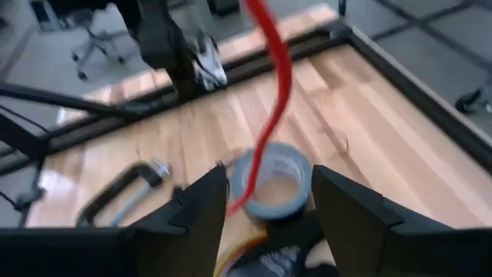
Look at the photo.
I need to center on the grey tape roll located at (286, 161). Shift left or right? Right.
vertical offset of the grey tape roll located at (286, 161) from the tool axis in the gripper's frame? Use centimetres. Down by 9.9 centimetres.
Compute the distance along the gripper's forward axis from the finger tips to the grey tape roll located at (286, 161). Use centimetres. Approx. 21.7 centimetres.
